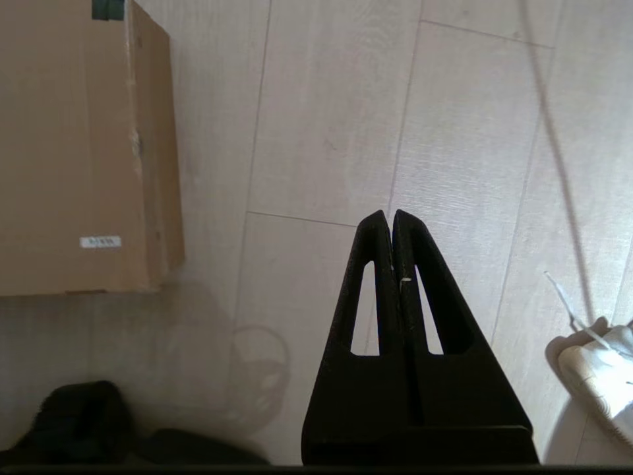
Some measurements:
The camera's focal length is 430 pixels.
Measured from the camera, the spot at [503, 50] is 59.5 centimetres away.
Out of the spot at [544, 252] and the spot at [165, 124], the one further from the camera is the spot at [544, 252].
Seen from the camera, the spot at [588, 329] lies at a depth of 64.7 centimetres.
